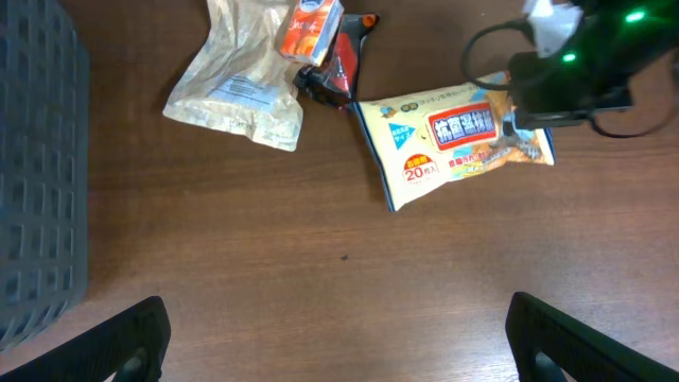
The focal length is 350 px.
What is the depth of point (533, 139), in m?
0.404
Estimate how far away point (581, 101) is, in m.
0.302
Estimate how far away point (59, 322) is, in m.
0.365
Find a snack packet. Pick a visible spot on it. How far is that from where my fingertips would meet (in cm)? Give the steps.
Where the fingertips would meet: pixel (337, 313), depth ≈ 9.5 cm
Snack packet: pixel (444, 136), depth ≈ 39.6 cm
Forward = object depth - fingertip depth = 39.6 - 9.5 = 30.1 cm
Right of the fingertips ≈ 11.9 cm
Down from the fingertips ≈ -9.7 cm
Straight-line distance = √(forward² + right² + down²) = √(30.1² + 11.9² + (-9.7)²) = 33.8 cm
